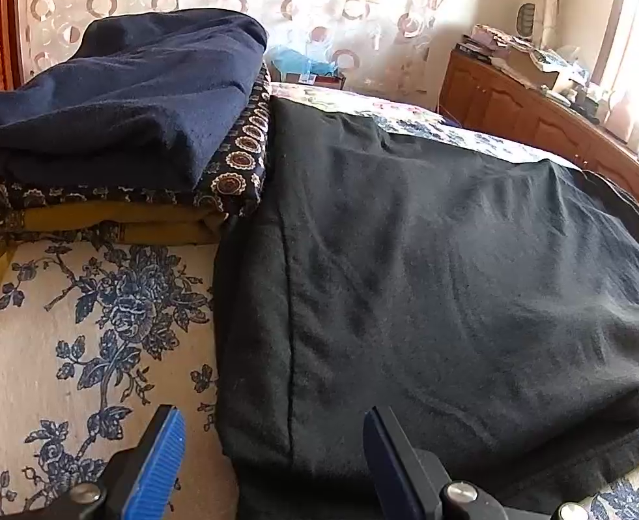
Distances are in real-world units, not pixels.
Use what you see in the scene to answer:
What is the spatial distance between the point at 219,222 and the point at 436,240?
117mm

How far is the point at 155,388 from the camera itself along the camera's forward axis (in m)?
0.130

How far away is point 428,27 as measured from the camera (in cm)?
186.6

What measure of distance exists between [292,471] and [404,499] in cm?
4.1

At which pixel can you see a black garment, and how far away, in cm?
[443,284], 18.7 cm

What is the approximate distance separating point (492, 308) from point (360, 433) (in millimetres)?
105

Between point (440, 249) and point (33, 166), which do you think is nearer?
point (33, 166)

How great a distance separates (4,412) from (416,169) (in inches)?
11.41

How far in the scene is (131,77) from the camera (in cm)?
19.3

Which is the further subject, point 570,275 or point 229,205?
point 570,275

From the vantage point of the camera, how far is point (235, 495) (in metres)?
0.107

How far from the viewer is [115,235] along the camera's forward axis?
0.183 metres

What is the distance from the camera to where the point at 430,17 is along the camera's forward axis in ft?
5.994

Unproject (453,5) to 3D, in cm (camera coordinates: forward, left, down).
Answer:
(180.7, -76.7, -142.6)

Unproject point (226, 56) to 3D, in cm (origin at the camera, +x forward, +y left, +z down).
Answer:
(24.1, 5.9, -13.9)

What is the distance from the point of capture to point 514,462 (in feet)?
0.410

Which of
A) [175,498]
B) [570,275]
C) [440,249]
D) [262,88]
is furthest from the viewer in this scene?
[262,88]

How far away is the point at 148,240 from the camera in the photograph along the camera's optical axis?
189 millimetres
